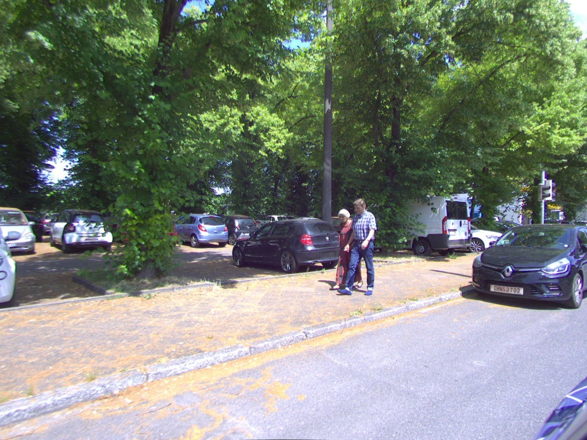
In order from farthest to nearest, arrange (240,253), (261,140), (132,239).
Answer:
(261,140), (240,253), (132,239)

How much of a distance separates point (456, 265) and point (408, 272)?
8.95ft

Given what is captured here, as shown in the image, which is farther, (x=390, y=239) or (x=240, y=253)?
(x=390, y=239)

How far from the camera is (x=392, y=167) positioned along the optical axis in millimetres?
13064

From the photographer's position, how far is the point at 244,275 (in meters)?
9.19

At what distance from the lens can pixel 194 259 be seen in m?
12.7

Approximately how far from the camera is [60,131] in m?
17.0

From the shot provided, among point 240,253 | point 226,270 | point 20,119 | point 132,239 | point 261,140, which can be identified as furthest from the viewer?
point 20,119

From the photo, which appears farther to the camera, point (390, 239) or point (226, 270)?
point (390, 239)

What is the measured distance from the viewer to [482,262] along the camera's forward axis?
7.19 m

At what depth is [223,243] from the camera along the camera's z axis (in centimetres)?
1736

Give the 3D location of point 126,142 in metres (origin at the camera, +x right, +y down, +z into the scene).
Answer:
(-3.27, -1.46, 7.05)

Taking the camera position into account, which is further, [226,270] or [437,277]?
[226,270]

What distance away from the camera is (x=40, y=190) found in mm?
31025

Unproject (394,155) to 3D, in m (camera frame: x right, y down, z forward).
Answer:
(3.38, -2.09, 12.25)

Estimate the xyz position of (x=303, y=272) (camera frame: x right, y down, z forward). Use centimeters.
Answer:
(24, 120, 866)

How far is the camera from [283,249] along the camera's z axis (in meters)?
10.1

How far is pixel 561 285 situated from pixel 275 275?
565cm

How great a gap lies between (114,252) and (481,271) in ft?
23.8

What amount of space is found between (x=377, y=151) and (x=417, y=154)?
4.39 ft

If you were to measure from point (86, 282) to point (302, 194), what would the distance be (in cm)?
4505

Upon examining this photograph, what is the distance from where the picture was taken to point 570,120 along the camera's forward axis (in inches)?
592

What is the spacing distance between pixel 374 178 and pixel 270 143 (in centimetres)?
722
